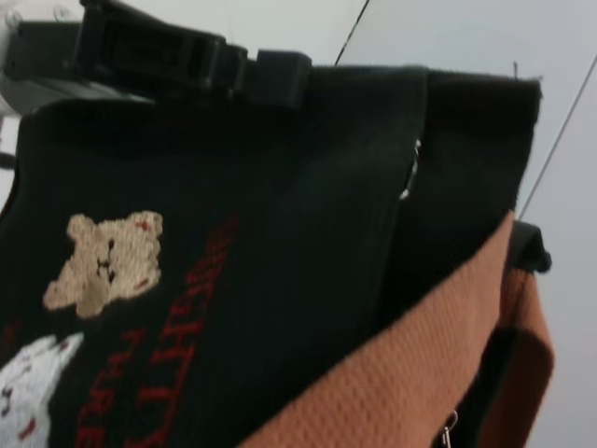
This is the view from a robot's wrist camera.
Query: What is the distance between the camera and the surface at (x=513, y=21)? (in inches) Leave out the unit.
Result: 27.9
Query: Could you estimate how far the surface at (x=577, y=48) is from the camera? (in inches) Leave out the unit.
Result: 25.0
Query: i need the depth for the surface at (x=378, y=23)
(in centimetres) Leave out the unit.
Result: 88.5
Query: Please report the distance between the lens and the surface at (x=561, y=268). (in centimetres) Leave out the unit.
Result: 55.2
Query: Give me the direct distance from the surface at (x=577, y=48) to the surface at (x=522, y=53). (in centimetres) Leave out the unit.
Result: 6.4
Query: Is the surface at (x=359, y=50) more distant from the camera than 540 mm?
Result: Yes.
